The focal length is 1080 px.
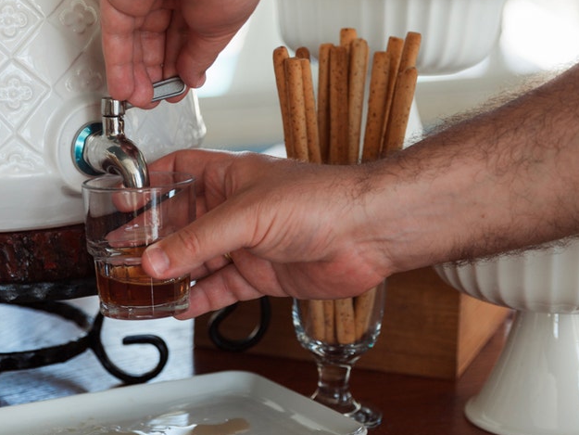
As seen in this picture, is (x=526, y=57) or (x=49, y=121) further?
(x=526, y=57)

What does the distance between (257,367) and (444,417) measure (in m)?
0.21

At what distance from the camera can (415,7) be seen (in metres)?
1.13

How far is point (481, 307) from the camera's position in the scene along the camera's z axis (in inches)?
45.7

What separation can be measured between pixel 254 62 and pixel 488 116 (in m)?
3.72

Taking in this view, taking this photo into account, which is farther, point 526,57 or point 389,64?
point 526,57

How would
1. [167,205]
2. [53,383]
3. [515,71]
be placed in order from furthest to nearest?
[515,71] > [53,383] > [167,205]

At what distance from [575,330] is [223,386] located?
0.32m

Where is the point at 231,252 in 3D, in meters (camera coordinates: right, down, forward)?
(-0.05, 0.03, 0.97)

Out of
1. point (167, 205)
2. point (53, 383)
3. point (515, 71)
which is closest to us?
point (167, 205)

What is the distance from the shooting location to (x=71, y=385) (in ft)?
3.42

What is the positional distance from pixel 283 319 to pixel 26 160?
356 millimetres

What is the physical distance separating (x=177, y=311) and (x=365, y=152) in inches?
9.3

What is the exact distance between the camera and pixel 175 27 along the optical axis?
3.21 feet

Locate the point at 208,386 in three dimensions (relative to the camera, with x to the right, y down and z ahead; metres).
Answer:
(-0.07, 0.15, 0.99)

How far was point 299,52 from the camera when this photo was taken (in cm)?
101

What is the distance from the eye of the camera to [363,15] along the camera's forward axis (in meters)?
1.13

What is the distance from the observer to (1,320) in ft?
4.06

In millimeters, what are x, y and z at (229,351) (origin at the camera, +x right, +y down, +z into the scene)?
(-64, 143, 1151)

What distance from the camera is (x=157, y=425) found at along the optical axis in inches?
36.0

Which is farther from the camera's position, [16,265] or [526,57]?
[526,57]

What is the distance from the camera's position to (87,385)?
1043 mm

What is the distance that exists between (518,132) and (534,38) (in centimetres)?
449
